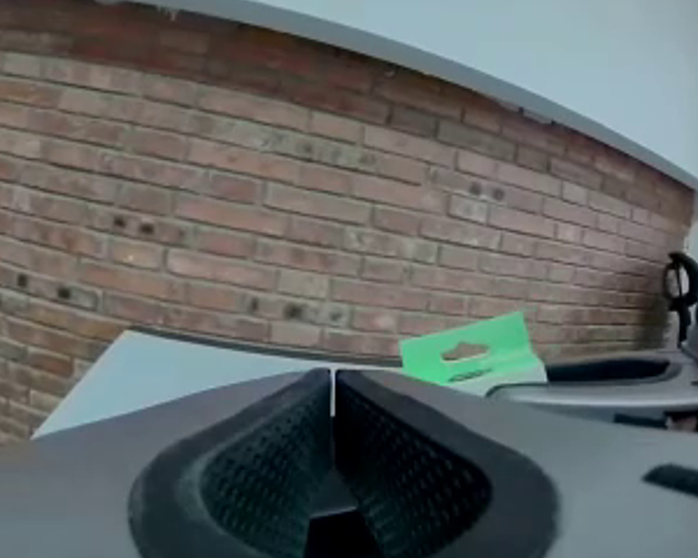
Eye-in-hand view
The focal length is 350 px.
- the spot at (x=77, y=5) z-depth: 0.467 metres
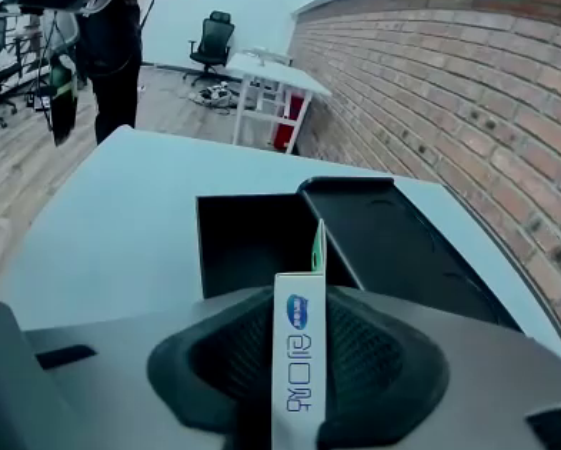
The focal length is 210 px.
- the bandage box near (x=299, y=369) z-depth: 0.100 metres
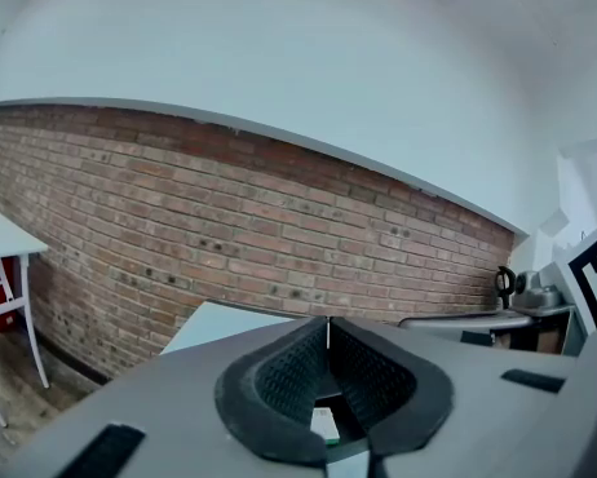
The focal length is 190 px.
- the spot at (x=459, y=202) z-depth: 0.746 metres
